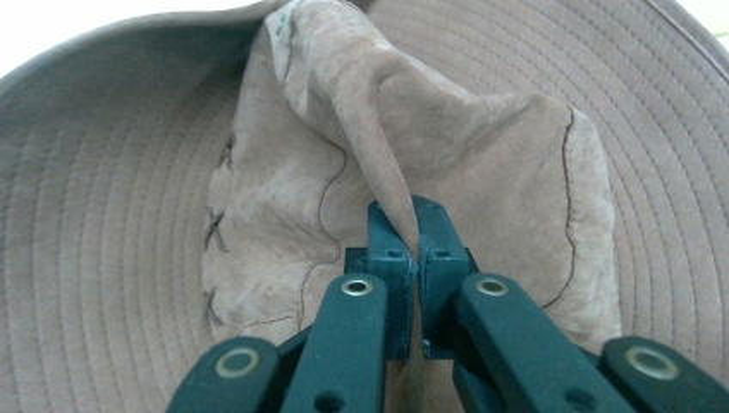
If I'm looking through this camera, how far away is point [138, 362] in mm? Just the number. 167
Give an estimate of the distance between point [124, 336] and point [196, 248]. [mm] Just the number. 49
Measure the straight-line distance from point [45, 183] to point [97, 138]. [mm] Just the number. 27
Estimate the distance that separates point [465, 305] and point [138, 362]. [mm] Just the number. 163
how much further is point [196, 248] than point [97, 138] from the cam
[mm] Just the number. 27
